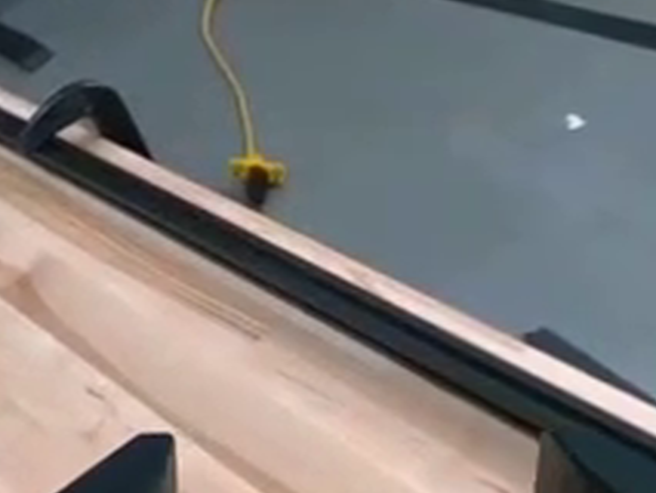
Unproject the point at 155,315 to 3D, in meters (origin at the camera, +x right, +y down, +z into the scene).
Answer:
(-0.102, 0.041, 0.585)

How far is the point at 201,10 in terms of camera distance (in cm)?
258.2

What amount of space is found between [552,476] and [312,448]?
1.312ft

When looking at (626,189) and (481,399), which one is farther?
(626,189)

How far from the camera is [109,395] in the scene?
55.0 cm

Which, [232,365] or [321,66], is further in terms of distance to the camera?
[321,66]

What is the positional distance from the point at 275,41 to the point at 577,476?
2.366 m

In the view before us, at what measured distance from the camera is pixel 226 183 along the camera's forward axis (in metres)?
2.052

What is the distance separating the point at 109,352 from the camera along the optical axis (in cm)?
57.3

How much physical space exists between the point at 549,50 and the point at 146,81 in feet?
3.088

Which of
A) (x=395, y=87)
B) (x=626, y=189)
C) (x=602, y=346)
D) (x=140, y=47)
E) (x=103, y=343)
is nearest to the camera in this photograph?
(x=103, y=343)

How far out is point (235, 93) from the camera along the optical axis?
2.281 m

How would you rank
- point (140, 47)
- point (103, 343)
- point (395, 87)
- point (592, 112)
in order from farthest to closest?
point (140, 47) > point (395, 87) > point (592, 112) > point (103, 343)

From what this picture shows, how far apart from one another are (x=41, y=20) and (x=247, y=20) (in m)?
0.658

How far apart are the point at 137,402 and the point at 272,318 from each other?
8.8cm

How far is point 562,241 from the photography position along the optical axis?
1.724 meters

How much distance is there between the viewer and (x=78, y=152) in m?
0.705

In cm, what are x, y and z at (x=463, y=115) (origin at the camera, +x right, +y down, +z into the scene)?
(26.4, -25.8, 202.9)

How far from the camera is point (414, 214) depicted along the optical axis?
186.2 centimetres

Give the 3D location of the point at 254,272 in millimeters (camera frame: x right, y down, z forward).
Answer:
(-44, 15, 582)

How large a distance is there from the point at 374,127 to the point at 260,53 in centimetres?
45.1

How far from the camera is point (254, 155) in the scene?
6.913ft

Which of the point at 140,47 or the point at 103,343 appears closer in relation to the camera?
the point at 103,343
